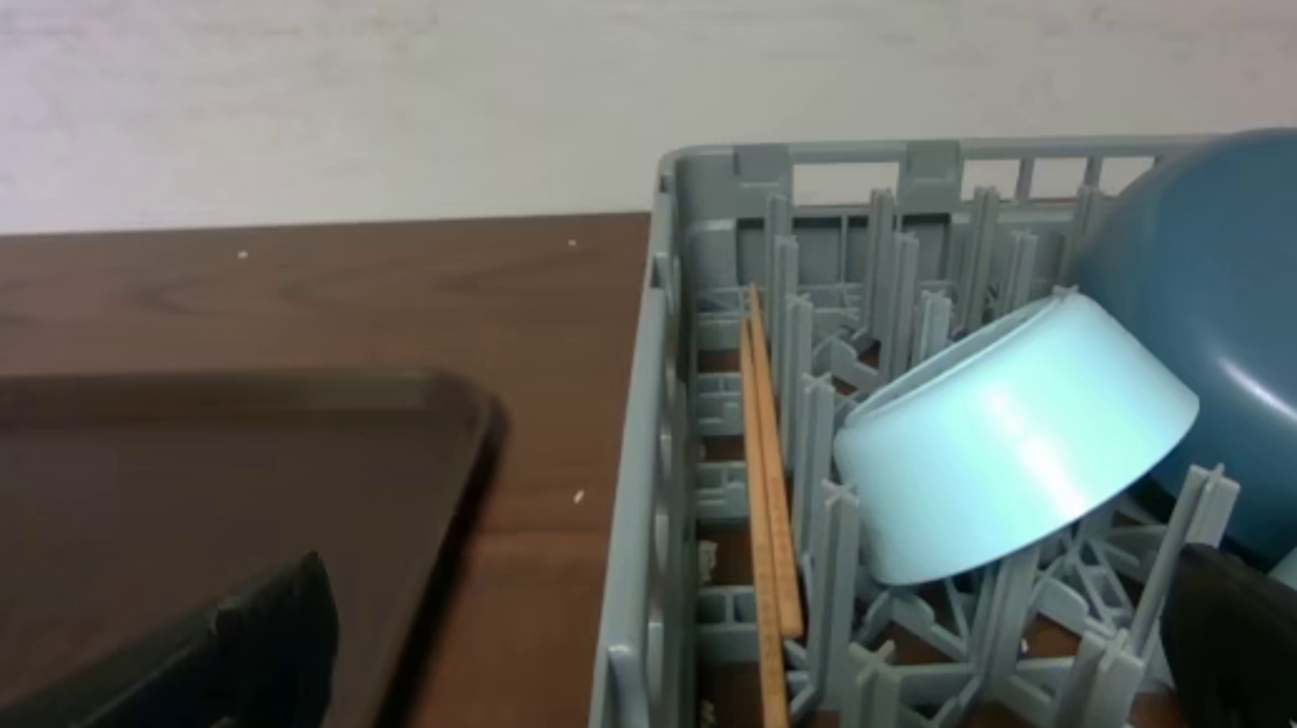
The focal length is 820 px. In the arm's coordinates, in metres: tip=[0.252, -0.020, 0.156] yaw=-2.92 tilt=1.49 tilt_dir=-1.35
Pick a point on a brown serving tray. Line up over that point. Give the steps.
Brown serving tray: at (153, 484)
Spot straight below the gripper: below the picture
Offset right in the picture ≈ -0.271 m
Offset up in the picture ≈ 0.210 m
Picture right, in the arm's axes = (cos(yaw), sin(yaw)) = (cos(-2.92), sin(-2.92)) = (-0.976, -0.220)
Picture up, in the arm's axes = (-sin(yaw), cos(yaw)) = (0.220, -0.976)
Move = offset right · picture right + offset up · picture up = -0.271 · (-0.976, -0.220) + 0.210 · (0.220, -0.976) = (0.311, -0.145) m
New position = tip + move = (0.252, -0.020) + (0.311, -0.145) = (0.563, -0.165) m
Distance to move = √(0.311² + (-0.145)²) = 0.343 m
Lined up before the move (within 0.02 m)? 0.343 ≥ 0.02, so no
